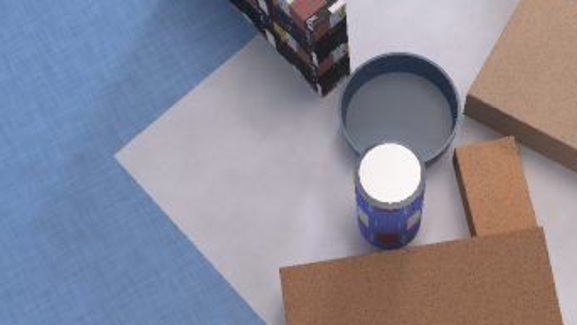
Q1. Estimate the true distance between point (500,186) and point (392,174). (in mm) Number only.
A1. 134

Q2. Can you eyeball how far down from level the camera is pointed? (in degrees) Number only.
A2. 71

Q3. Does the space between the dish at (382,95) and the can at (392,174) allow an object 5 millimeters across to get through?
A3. Yes

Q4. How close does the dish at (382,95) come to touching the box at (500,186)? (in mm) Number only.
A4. 6

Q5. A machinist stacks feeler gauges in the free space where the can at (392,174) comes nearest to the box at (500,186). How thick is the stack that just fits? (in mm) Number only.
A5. 37

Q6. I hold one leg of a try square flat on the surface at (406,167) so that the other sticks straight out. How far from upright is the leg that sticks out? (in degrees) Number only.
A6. 0

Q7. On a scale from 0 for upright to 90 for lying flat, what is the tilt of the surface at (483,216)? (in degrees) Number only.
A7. 89

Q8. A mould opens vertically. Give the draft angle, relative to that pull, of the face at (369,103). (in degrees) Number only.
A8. 90

